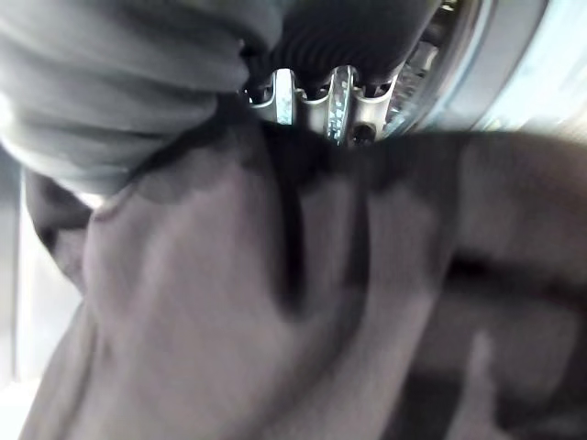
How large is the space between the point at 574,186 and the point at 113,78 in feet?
0.242

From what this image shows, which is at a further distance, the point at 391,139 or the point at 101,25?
the point at 391,139

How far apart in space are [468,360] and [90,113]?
0.071m

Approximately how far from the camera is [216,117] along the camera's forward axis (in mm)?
65

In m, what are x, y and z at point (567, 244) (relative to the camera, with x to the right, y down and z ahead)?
(0.047, 0.002, 0.047)

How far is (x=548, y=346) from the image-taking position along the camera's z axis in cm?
4.5

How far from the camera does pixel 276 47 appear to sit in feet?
0.274

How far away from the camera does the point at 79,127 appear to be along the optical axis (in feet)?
0.144

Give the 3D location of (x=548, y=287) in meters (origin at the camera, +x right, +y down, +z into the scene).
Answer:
(0.045, 0.009, 0.048)

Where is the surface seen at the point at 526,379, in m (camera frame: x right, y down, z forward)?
(0.039, 0.023, 0.045)

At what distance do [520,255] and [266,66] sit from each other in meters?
0.088

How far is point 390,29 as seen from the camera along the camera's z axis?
6.9cm

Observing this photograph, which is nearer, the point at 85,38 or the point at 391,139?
the point at 85,38

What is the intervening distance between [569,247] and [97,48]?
7.6 cm

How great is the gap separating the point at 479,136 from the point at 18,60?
7.2 centimetres

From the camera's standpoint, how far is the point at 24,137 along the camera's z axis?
4.3 cm

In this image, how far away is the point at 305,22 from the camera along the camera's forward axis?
71 millimetres

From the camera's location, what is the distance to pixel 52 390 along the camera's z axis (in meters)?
0.085

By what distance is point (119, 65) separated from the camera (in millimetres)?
40
